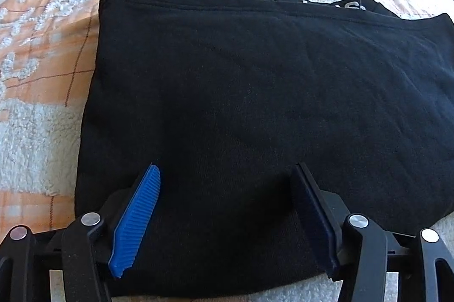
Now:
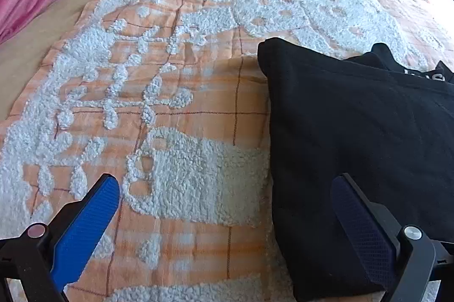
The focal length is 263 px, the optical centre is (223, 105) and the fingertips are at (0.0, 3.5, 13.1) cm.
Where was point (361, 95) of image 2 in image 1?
[217, 25]
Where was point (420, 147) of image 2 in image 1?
[312, 84]
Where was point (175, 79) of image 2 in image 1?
[26, 51]
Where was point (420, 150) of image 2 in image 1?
[311, 88]
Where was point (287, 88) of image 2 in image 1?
[113, 32]
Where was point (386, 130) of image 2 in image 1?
[248, 62]
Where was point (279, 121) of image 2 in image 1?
[97, 70]
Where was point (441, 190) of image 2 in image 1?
[350, 141]
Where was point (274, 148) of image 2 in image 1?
[87, 103]
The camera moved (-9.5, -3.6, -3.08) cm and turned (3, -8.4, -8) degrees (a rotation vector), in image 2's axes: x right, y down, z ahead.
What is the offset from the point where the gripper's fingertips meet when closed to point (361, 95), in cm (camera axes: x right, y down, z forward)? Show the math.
Same point in image 1: (217, 25)
Lens distortion: too large to triangulate
Depth ≈ 21.5 cm
Right of the camera ≈ 12.6 cm
Down from the camera ≈ -1.0 cm
Offset = (right, down, depth) - fingertips = (12.6, -1.0, 21.5) - (0.0, 3.5, 13.1) = (12.6, -4.5, 8.4) cm
Between the fingers? no
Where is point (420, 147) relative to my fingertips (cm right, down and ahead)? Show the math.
Same point in image 1: (312, 84)
Lens distortion: too large to triangulate
Depth ≈ 18.9 cm
Right of the camera ≈ 18.2 cm
Down from the camera ≈ 3.9 cm
Offset = (right, down, depth) - fingertips = (18.2, 3.9, 18.9) - (0.0, 3.5, 13.1) = (18.2, 0.4, 5.8) cm
Between the fingers? no
